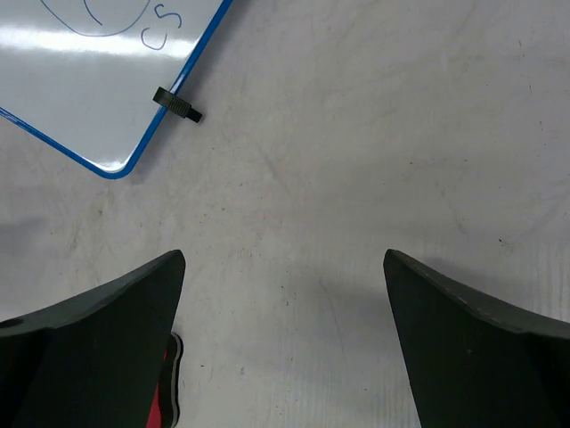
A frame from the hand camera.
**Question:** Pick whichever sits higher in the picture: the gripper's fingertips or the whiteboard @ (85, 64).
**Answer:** The whiteboard @ (85, 64).

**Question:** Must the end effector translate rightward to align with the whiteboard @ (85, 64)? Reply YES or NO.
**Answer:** NO.

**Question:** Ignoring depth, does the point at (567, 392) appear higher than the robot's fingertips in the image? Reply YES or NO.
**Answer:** NO.

